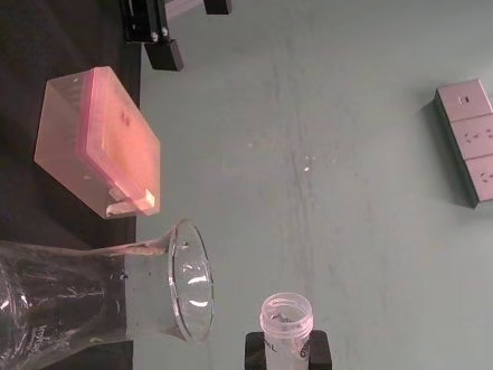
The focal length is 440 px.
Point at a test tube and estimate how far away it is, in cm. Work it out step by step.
Pixel: (292, 334)
Edges: (266, 363), (307, 363)
Size in pixels = 307 - 266 = 41 px
Actual size ≈ 1.4 cm
Depth = focal length × actual size / size in pixels = 440 × 1.4 / 41 = 15.0 cm
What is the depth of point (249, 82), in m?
0.989
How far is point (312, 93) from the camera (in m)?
0.950
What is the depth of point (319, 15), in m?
1.039
